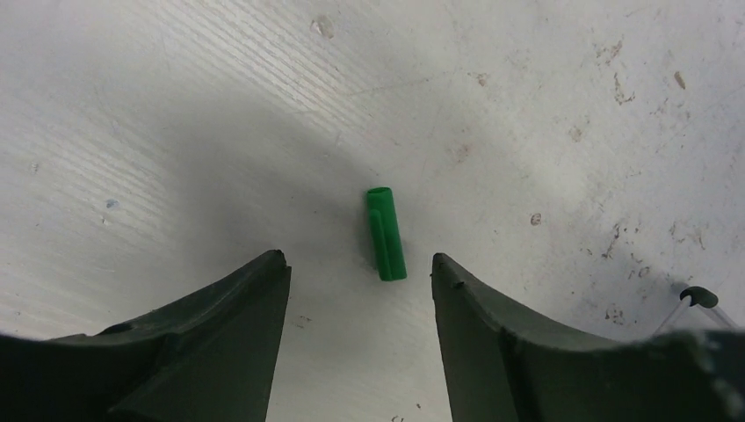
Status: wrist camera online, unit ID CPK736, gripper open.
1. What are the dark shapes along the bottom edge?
black gripper fingers
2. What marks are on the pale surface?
dark scuffs and specks
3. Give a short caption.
Gripper above a small green stick
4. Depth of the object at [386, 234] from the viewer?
Roughly 0.16 m from the viewpoint.
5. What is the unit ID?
The unit ID is CPK736.
